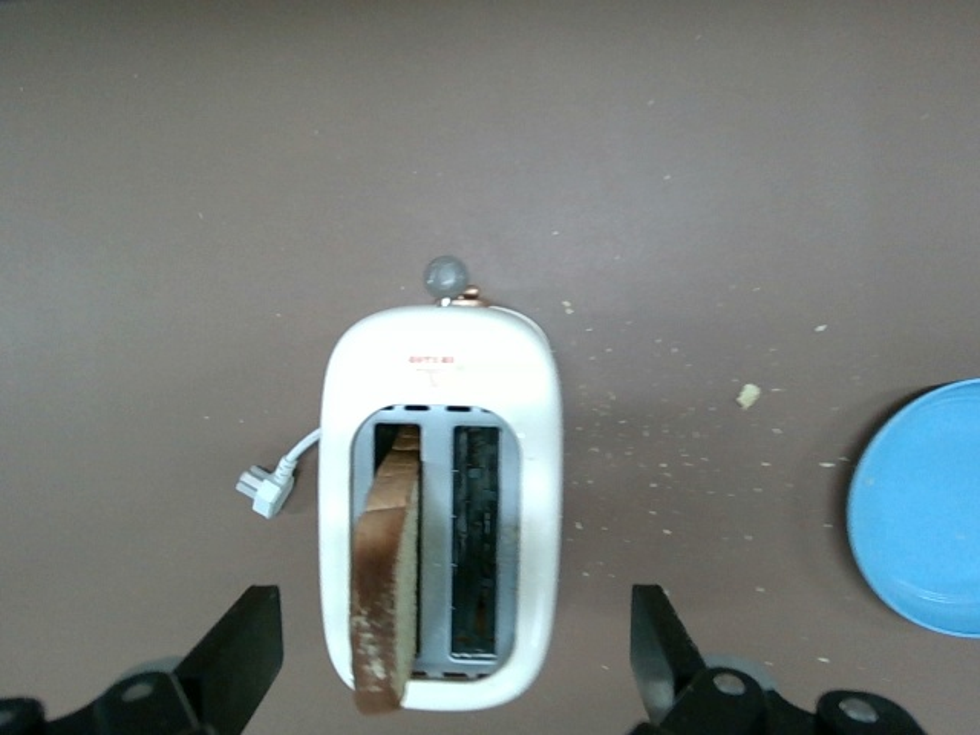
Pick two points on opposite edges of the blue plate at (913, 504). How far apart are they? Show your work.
Actual span: about 16.8 cm
Opposite edges: (914, 401), (914, 620)
Span in the image = 620 - 401 = 219 px
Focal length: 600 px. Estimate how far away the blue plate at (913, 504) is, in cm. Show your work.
Distance = focal length * actual span / span in the image = 600 * 16.8 / 219 = 46.0 cm
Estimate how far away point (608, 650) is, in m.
0.481
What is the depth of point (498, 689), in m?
0.316
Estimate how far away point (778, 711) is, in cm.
10.1
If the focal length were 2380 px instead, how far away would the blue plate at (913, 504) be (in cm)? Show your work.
Distance = focal length * actual span / span in the image = 2380 * 16.8 / 219 = 182.6 cm
